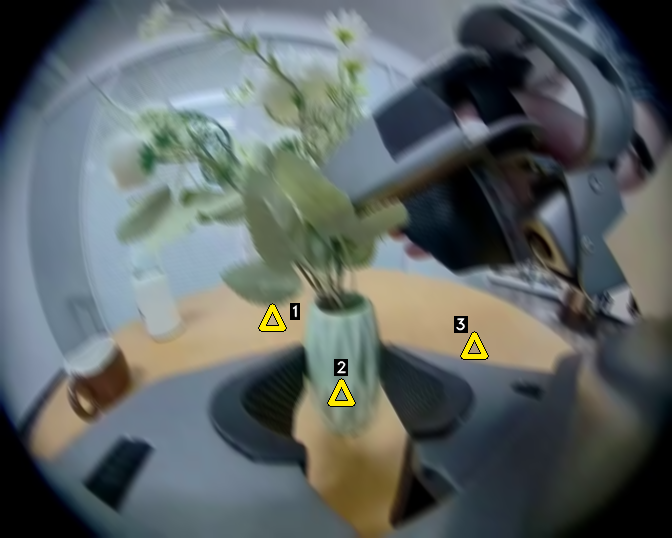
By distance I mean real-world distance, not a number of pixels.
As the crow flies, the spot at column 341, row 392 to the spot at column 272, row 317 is 0.27 m.
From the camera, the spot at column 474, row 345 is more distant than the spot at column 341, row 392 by 0.10 m.
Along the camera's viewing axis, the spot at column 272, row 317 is 0.31 m out.
